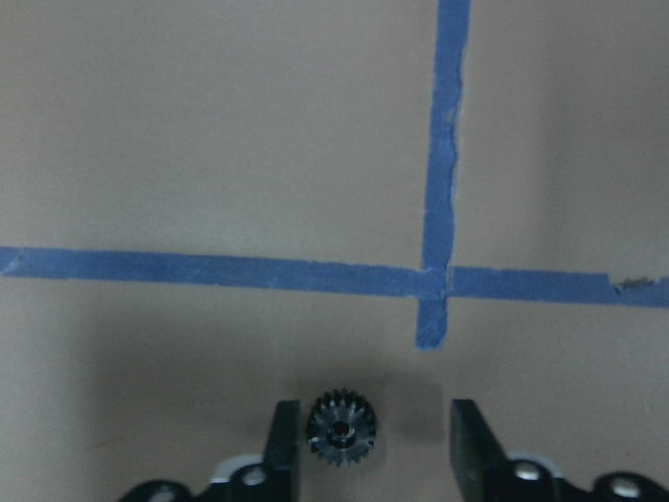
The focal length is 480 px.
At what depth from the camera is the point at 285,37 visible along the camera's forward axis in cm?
15.3

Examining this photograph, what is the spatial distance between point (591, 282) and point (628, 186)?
32 millimetres

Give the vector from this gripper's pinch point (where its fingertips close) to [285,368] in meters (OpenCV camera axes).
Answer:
(-0.029, -0.019, 0.000)

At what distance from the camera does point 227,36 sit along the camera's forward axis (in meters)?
0.153

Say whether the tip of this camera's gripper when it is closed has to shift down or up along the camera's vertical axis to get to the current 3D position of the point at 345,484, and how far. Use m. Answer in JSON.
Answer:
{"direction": "down", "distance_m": 0.020}

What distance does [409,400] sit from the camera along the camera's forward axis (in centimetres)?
16.0

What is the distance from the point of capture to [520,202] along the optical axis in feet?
0.505

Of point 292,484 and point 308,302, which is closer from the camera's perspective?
point 292,484

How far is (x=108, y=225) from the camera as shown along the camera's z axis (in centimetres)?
15.9

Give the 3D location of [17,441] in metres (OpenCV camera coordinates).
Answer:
(-0.110, 0.065, 0.166)

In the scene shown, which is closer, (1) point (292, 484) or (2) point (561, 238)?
(1) point (292, 484)

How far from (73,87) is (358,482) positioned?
16.0 cm

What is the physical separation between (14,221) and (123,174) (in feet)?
0.134

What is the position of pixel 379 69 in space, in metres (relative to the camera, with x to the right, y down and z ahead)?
(0.013, -0.058, 0.152)

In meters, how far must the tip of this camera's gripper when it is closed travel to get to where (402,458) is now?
0.015

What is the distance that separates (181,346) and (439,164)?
103 millimetres

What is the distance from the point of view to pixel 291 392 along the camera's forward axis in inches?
6.34

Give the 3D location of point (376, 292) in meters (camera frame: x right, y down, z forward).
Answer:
(0.013, 0.013, 0.157)

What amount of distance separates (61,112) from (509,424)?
17.8 centimetres

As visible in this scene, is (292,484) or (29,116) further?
(29,116)

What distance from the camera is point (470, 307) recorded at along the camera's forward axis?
157mm

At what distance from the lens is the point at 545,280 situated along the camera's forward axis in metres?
0.155

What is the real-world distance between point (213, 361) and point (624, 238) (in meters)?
0.138

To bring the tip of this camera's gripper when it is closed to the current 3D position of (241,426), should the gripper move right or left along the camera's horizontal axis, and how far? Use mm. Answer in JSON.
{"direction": "left", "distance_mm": 44}

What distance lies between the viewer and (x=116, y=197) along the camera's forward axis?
0.520ft
